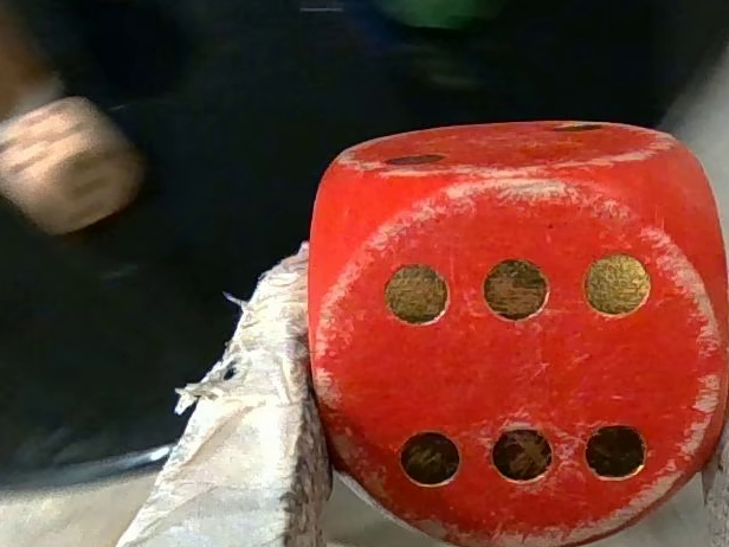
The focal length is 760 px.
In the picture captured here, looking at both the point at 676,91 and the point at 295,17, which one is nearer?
the point at 676,91

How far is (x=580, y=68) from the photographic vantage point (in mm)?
425

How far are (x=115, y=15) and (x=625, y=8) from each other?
346 millimetres

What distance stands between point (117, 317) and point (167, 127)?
13.3 cm

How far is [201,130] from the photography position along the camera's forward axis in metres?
0.475

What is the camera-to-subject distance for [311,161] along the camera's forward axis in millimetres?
439

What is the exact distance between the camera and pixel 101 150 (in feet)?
1.404

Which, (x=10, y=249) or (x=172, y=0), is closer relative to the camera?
(x=10, y=249)

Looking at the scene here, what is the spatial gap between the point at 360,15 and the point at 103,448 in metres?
0.299

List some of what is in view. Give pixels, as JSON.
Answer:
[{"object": "red die", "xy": [517, 333]}]

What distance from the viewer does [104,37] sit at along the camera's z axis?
0.549 metres

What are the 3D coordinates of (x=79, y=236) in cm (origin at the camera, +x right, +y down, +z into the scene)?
(-16.2, -2.1, 45.7)

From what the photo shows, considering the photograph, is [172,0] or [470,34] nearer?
[470,34]

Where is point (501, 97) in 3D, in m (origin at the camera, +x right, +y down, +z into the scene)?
(0.077, -0.098, 0.428)

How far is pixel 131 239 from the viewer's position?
17.47 inches

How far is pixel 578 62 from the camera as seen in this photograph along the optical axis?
42.7cm

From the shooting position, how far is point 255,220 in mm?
427

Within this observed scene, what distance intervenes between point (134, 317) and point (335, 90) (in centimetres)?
17.6
